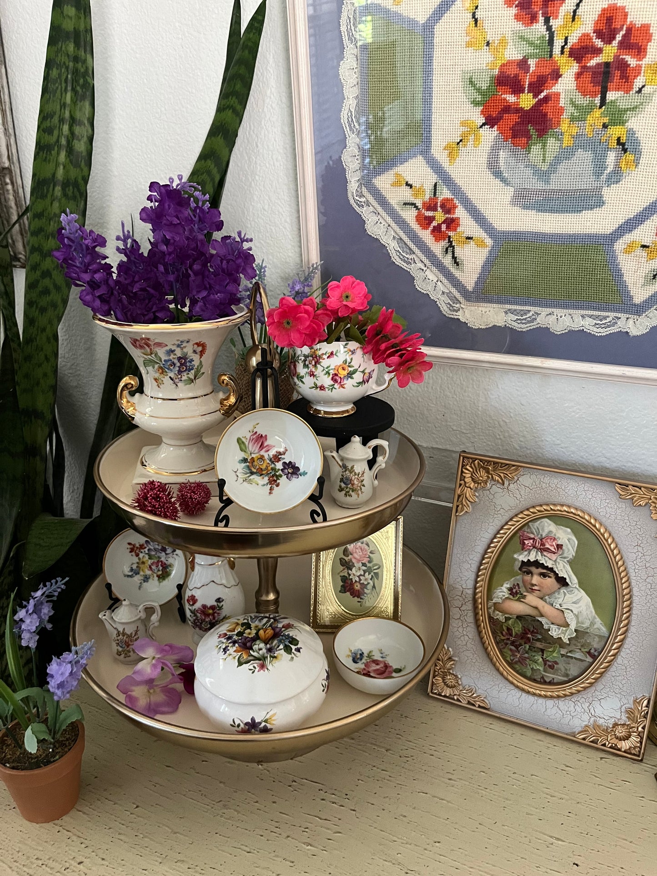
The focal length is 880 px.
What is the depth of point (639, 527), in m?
0.815
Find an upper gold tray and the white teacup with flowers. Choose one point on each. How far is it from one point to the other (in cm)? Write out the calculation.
Upper gold tray: pixel (254, 524), depth: about 74.3 cm
White teacup with flowers: pixel (343, 347), depth: about 76.0 cm
Difference in the image plane: about 16.9 cm
Depth difference = 76.0 - 74.3 = 1.7 cm
Straight-line distance = sqrt(difference in the image plane^2 + depth difference^2) = sqrt(16.9^2 + 1.7^2) = 17.0 cm
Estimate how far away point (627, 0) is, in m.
0.725
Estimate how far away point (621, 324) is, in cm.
81.1
